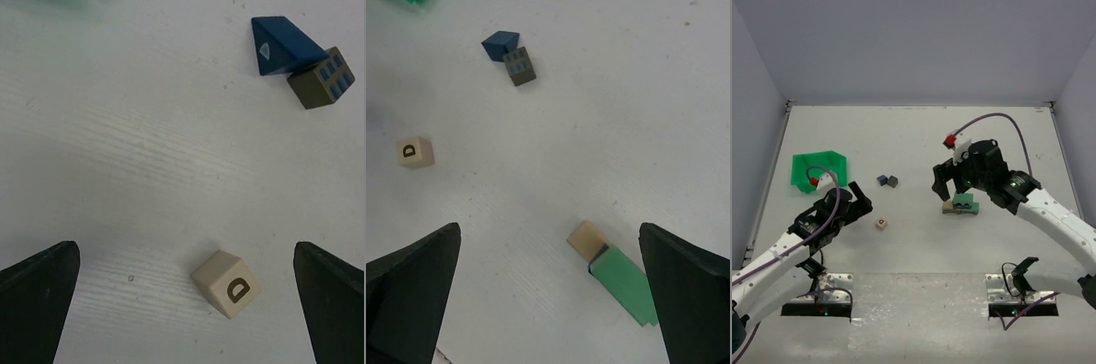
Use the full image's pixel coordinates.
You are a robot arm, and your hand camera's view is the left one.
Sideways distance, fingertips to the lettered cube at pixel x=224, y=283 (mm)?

right 23 millimetres

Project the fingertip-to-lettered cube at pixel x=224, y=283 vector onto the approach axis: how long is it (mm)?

about 35 millimetres

